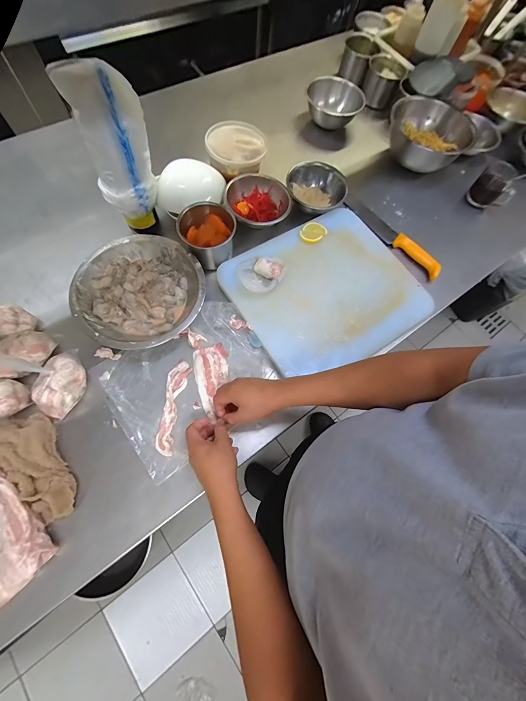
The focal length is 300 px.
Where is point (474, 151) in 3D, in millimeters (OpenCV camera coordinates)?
(648, -612, 906)

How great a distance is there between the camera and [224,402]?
51.7 centimetres

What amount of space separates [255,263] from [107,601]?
1.377 metres

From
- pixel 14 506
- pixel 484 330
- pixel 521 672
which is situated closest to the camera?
pixel 521 672

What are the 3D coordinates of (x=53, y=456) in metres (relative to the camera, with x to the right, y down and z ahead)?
(-0.351, 0.177, 0.495)

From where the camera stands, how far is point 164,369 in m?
0.593

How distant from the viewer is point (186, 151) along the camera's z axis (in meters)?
1.016

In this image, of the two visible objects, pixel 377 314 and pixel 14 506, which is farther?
pixel 377 314

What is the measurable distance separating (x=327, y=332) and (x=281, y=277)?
0.152 metres

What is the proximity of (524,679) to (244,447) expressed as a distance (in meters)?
0.437

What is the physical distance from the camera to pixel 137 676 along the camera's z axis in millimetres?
1091

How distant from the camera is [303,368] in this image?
58.9cm

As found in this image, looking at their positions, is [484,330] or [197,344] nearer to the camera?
[197,344]

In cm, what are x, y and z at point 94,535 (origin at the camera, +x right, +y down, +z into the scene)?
(-27.8, 30.4, 48.5)

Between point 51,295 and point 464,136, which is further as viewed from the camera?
point 464,136

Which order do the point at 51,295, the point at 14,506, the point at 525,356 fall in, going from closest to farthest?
1. the point at 525,356
2. the point at 14,506
3. the point at 51,295

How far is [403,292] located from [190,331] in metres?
0.483

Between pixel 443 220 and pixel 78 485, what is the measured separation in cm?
106.8

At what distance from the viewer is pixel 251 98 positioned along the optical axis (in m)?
1.033

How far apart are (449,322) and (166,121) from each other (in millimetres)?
1728

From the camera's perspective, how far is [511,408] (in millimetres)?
246

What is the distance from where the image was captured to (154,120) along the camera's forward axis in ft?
3.098

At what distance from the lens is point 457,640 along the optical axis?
16.6cm
